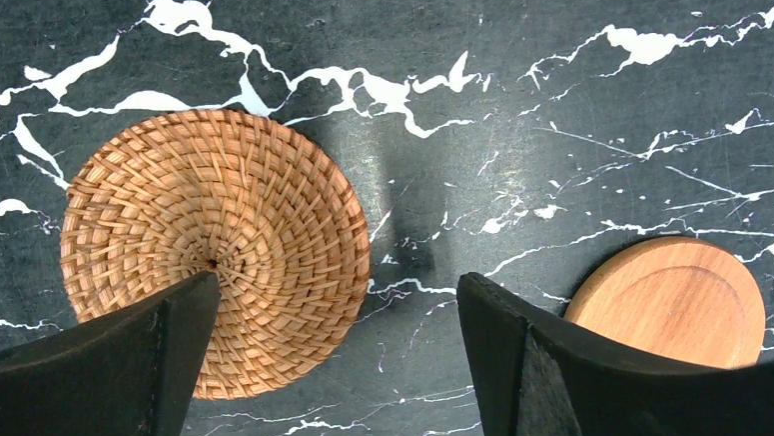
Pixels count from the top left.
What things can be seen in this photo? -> There is a round woven mat, a round wooden disc and two dark gripper fingers over a marbled surface.
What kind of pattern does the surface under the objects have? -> It has irregular white veins running across a dark grey background, like marble.
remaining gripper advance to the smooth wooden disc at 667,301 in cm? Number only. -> 0.5
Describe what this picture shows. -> A gripper's two dark fingers reach over a dark marble-look surface, with a round woven mat on the left and a round wooden piece on the right.
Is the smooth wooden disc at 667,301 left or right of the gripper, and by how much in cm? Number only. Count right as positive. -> 13.4
